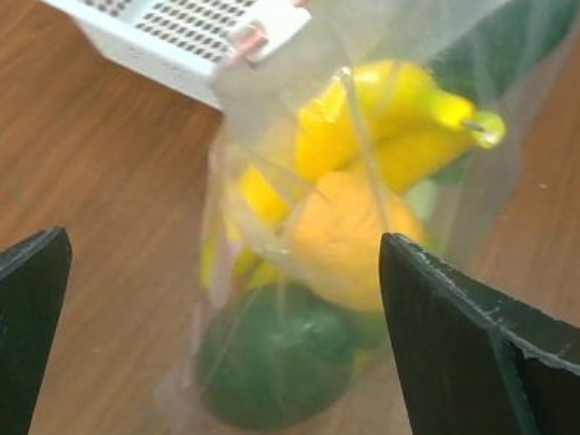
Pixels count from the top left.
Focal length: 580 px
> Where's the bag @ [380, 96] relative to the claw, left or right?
right
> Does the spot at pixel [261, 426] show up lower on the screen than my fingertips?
yes
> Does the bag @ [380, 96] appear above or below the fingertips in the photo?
above
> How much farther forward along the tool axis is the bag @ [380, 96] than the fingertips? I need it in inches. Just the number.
2.6
